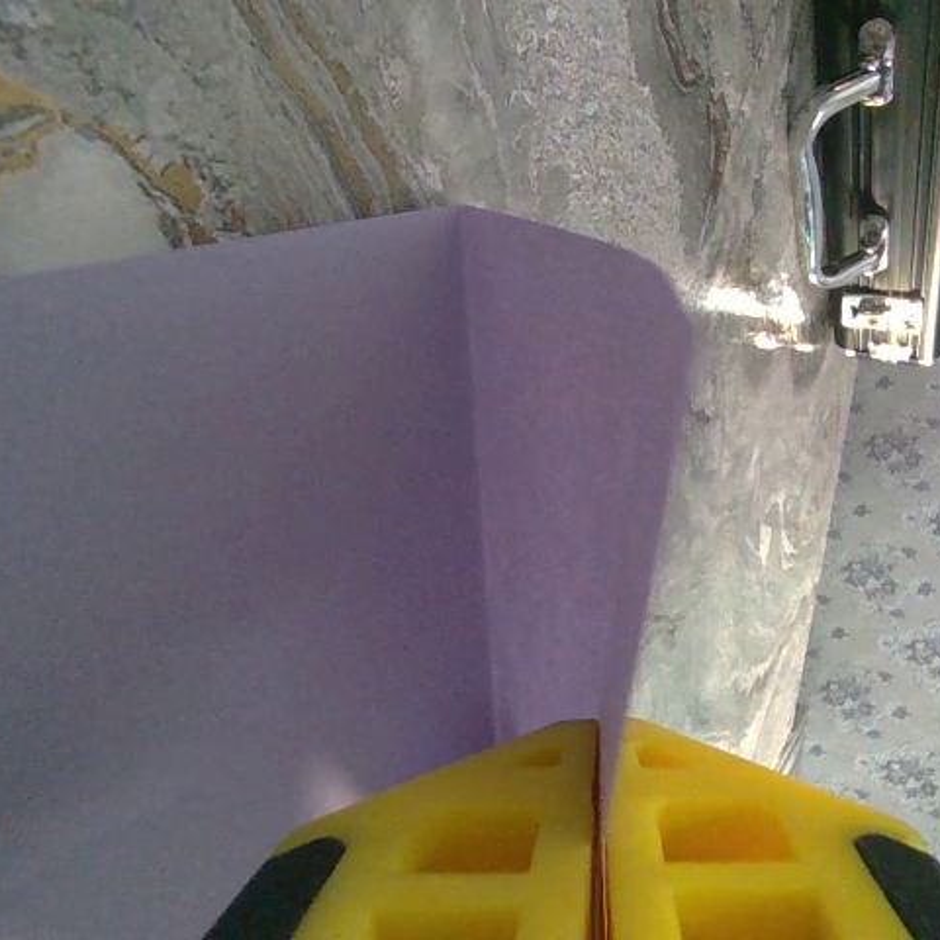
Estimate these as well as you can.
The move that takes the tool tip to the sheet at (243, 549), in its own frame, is two inches left, one inch up and one inch forward.
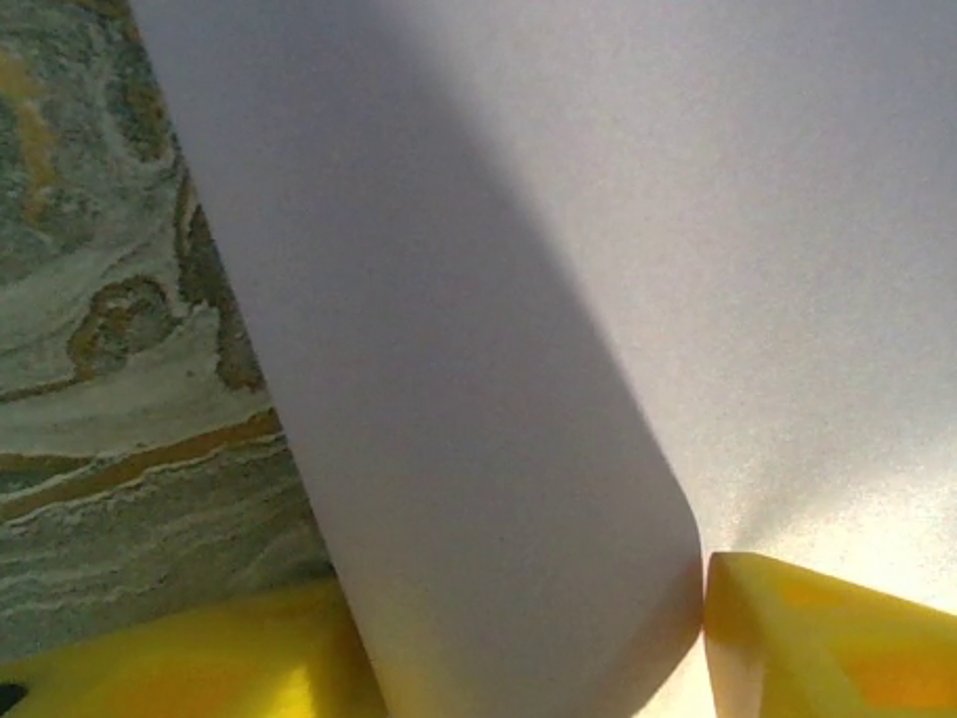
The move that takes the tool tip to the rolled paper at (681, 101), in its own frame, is one inch right, two inches up and zero inches forward.
